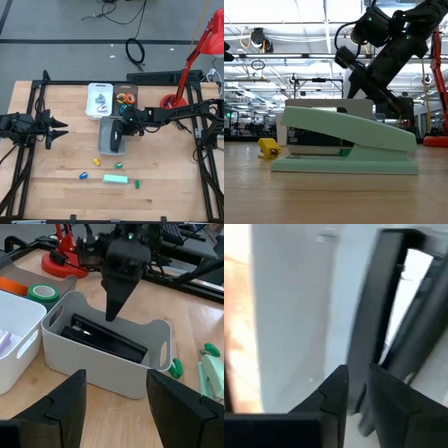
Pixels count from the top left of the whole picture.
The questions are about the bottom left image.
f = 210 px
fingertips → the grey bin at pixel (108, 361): 174 millimetres
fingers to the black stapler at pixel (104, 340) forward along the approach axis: 250 millimetres
